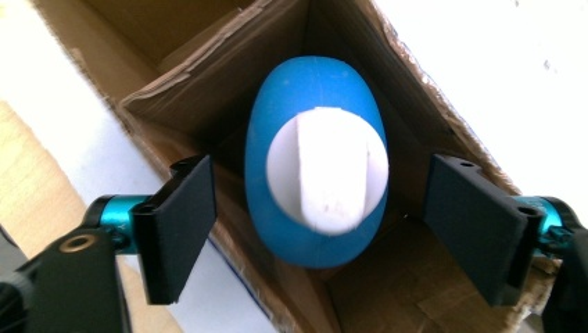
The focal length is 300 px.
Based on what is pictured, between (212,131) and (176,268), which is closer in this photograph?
(176,268)

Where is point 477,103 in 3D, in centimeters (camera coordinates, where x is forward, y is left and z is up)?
(27.6, -16.9, 5.8)

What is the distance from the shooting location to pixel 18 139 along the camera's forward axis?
0.276 m

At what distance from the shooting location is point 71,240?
6.2 centimetres

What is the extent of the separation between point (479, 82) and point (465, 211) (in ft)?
0.814

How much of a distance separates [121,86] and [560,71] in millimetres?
361

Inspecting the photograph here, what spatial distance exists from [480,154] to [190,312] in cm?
26.7

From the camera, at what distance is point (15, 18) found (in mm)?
278

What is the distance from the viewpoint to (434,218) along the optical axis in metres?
0.097

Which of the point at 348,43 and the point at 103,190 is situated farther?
the point at 103,190

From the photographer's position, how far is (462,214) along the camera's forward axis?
0.083 metres

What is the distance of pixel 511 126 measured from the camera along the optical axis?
27.5 cm

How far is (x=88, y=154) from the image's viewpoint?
0.897 feet

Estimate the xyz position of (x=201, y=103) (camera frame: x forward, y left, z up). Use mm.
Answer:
(150, 46, 32)

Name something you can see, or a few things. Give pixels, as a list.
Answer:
- blue bottle (316,104)
- white cap (326,172)
- open cardboard box (387,285)

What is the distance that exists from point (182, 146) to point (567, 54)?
35.1cm

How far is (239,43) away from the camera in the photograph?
122mm

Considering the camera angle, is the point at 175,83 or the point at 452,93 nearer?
the point at 175,83
